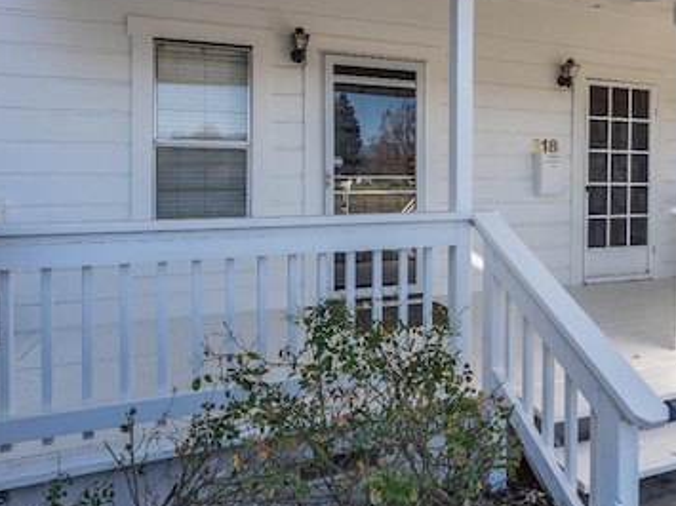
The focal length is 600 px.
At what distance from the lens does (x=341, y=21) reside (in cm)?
426

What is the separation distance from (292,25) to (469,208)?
217 centimetres

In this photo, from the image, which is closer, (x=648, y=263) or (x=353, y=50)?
(x=353, y=50)

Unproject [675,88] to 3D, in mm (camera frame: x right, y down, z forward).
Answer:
(3219, -1567, 5297)

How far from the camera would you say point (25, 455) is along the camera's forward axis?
7.80 ft

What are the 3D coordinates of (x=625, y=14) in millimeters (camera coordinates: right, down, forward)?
(2573, -2132, 4937)

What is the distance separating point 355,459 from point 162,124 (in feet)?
9.00

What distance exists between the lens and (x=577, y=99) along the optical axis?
5012 millimetres

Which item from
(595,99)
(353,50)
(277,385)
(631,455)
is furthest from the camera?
(595,99)

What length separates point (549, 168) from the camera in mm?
4921

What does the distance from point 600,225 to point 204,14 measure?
381cm

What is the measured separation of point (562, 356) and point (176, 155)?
9.56ft

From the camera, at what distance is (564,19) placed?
4.86 m

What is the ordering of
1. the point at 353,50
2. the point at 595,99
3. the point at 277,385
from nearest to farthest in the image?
the point at 277,385, the point at 353,50, the point at 595,99

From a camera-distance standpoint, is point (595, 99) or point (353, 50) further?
point (595, 99)

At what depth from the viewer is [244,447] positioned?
2246mm

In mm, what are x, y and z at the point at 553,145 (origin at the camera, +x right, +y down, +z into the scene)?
(1880, -939, 4970)

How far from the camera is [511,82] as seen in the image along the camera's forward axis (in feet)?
15.7

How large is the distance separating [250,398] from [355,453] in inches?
16.2

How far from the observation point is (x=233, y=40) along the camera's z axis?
13.3ft

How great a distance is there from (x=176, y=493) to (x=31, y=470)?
54 centimetres

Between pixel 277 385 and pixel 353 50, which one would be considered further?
pixel 353 50

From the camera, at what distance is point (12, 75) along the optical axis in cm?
379
